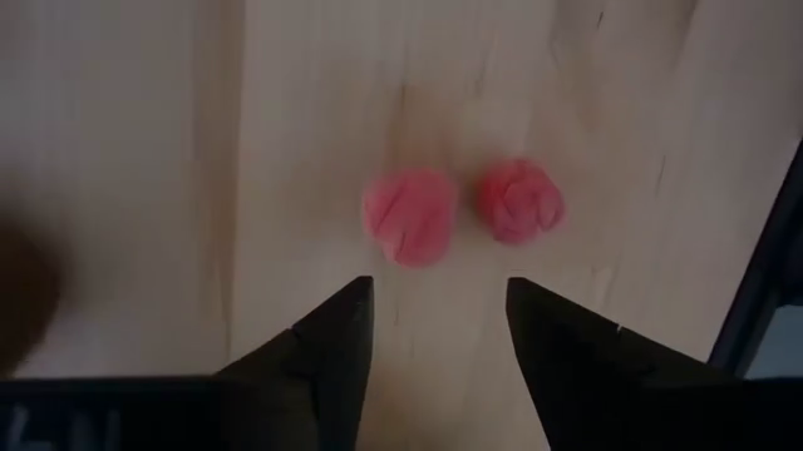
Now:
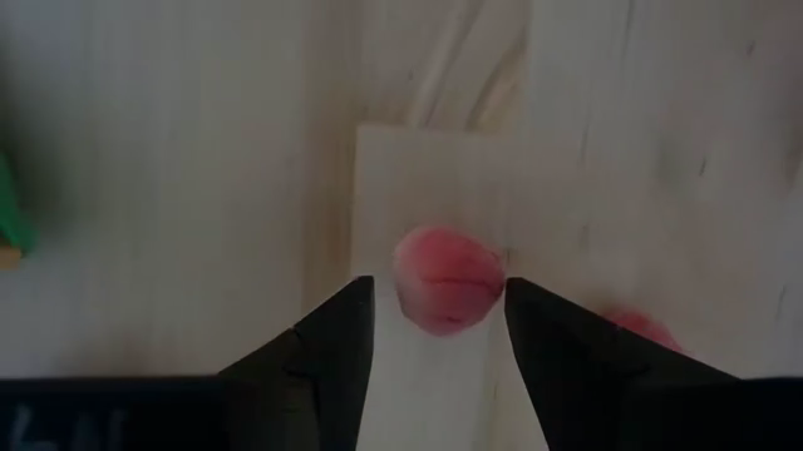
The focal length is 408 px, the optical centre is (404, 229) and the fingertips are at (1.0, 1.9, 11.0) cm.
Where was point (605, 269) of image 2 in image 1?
[491, 119]
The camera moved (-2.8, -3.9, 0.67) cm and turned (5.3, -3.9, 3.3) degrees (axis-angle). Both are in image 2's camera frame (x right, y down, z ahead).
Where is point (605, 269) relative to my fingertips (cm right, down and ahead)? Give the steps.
Match in image 1: (491, 119)
Lens distortion: small
Corrected for the turn = (491, 119) rotated by (-5.3, 3.9, -3.3) degrees = (513, 152)
Disparity in y = 152 - 269 = -117 px
Pixels from centre = 152 - 229 = -77 px
Depth = (focal length * move down - pixels from centre * move ahead) / disparity = (408 * (-3.9) - (-77) * 0.67) / (-117) = (-1591.2 - (-51.59)) / (-117) = -1539.61 / (-117) = 13.2 cm
Right of the camera = (x - centre x) * depth / focal length = (605 - 404) * 13.2 / 408 = 6.5 cm
Down from the camera = (y - centre y) * depth / focal length = (269 - 229) * 13.2 / 408 = 1.3 cm
Offset = (right, down, depth) - fingertips = (6.5, 1.3, 13.2) - (1.0, 1.9, 11.0) = (5.5, -0.6, 2.2) cm
Between the fingers? no
